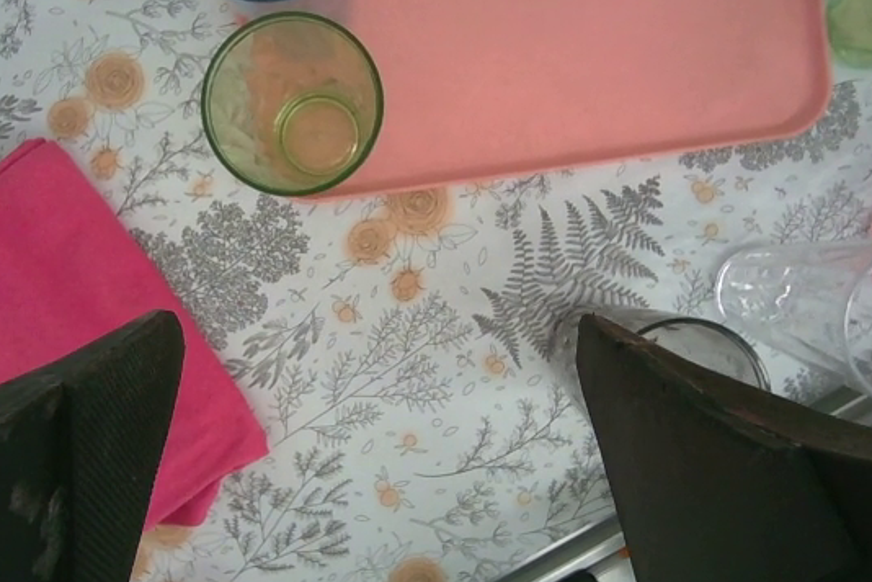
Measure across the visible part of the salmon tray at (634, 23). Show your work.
Real span ≈ 31.1 cm
Edge pixels: (350, 23), (823, 23)
Span in the image = 823 - 350 = 473 px
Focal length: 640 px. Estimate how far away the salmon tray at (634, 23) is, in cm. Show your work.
Depth = focal length · real span / span in the image = 640 · 31.1 / 473 = 42.1 cm
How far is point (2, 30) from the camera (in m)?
0.431
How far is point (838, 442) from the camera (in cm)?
7.3
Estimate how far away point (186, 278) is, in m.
0.437
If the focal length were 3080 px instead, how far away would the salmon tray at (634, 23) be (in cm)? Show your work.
Depth = focal length · real span / span in the image = 3080 · 31.1 / 473 = 202.5 cm
